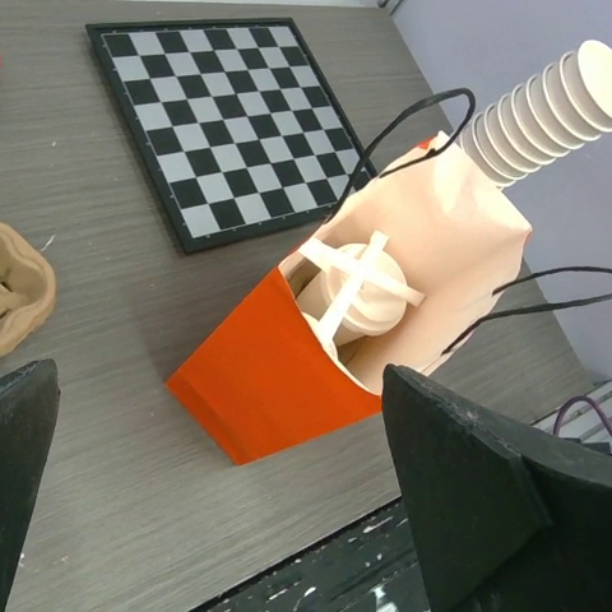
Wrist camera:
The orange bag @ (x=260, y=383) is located 10.4 inches from the end effector's fingertips.
